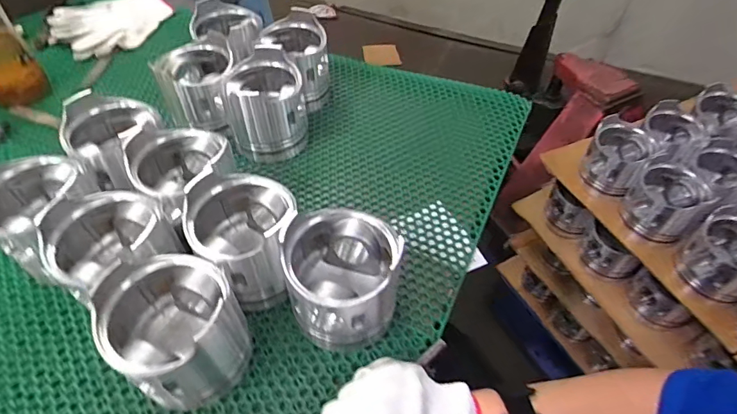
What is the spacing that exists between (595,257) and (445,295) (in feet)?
1.445

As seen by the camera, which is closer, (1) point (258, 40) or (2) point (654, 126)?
(1) point (258, 40)

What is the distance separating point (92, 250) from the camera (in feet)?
1.469

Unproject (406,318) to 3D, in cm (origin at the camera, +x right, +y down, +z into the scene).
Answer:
(3.9, 11.4, 45.2)

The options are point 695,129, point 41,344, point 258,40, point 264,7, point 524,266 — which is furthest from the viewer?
point 264,7

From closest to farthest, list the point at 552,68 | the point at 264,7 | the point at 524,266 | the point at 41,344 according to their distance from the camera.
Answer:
the point at 41,344
the point at 524,266
the point at 552,68
the point at 264,7

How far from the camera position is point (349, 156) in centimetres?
60.5

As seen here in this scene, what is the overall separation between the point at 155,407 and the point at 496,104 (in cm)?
57.7

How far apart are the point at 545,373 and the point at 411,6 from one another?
1574 mm

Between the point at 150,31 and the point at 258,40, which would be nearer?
the point at 258,40

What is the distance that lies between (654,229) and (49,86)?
0.947 m

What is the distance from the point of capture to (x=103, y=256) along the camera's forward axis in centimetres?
45.3

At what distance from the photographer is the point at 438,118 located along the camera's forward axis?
0.654 metres

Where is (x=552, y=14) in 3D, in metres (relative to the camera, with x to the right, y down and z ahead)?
(0.439, -0.460, 1.064)

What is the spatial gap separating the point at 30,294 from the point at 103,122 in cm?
20.7

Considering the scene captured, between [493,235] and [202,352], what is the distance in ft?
3.348

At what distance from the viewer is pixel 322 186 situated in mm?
571

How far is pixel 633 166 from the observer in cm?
68.4

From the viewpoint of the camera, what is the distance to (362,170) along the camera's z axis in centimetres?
58.9

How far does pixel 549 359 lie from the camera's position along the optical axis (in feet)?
3.325

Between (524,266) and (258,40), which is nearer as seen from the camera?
(258,40)

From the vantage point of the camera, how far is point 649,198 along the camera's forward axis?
665 millimetres

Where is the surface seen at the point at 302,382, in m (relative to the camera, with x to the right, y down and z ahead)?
(-0.060, 0.161, 0.408)
